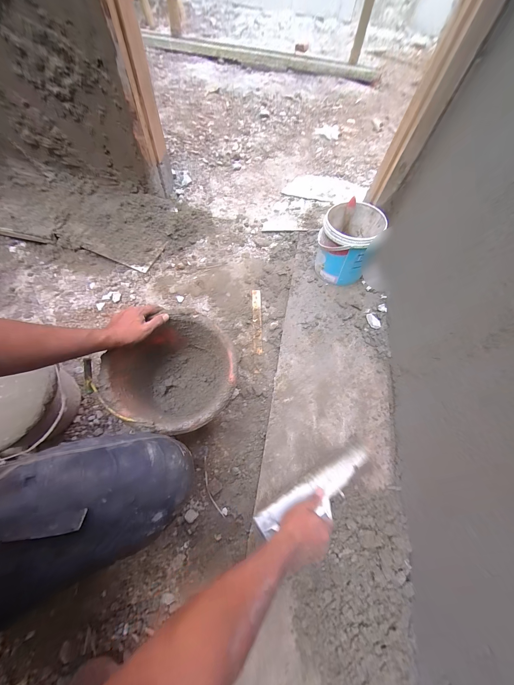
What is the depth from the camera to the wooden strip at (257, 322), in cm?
82.1
